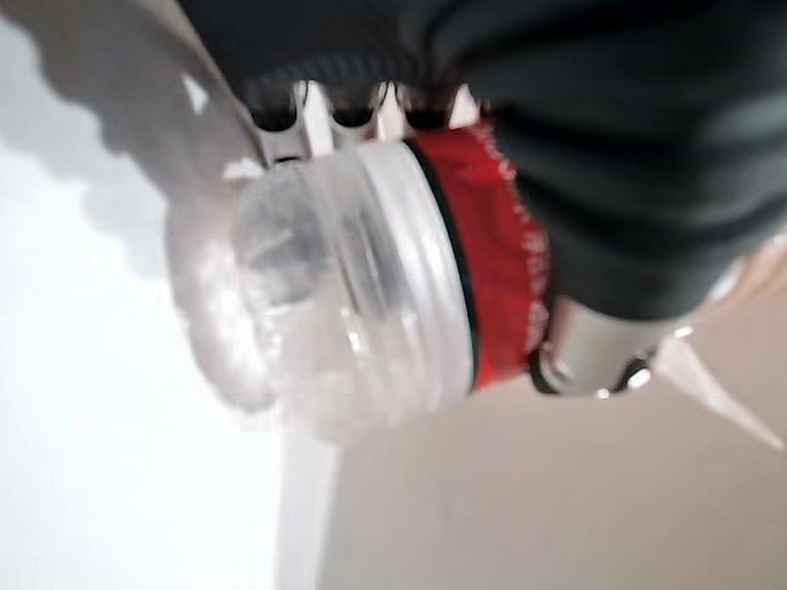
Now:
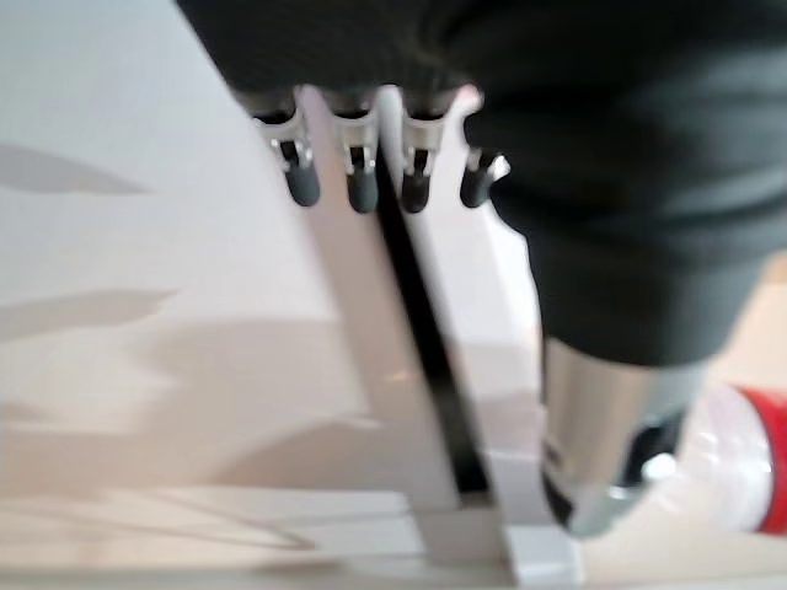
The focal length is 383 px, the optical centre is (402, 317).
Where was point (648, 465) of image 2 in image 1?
moved
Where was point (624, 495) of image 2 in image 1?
moved
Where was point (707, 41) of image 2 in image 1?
on the gripper
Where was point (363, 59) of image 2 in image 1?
on the gripper
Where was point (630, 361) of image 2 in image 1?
on the gripper
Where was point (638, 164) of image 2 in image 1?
on the gripper
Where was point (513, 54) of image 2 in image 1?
on the gripper
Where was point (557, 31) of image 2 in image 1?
on the gripper
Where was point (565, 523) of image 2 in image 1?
on the gripper
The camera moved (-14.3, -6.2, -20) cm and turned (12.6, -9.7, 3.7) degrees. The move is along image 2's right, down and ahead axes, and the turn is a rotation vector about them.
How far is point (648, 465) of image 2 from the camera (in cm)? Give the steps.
In image 1: it moved, so can't triangulate
Estimated depth ≈ 8.3 cm
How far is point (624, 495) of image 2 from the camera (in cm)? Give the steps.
In image 1: it moved, so can't triangulate
Estimated depth ≈ 9.0 cm
